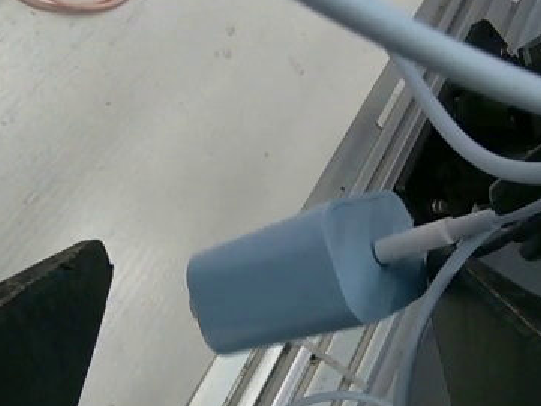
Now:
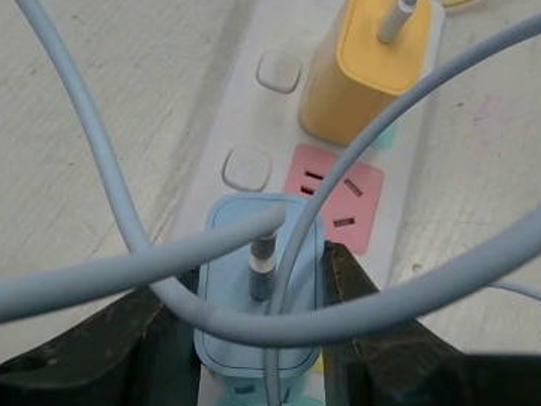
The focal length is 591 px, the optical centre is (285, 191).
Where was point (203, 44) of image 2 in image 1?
out of view
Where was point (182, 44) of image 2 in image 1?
out of view
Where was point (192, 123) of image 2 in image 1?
out of view
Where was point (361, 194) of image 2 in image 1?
out of view
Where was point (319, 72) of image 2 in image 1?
out of view
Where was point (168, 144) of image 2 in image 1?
out of view
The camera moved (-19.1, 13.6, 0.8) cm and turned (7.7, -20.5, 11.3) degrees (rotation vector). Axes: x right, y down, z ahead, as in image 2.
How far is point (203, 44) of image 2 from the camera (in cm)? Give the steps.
Same point in image 1: out of view, so can't triangulate
Depth: about 25.4 cm
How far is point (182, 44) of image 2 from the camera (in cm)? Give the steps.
Same point in image 1: out of view, so can't triangulate
Depth: about 25.2 cm
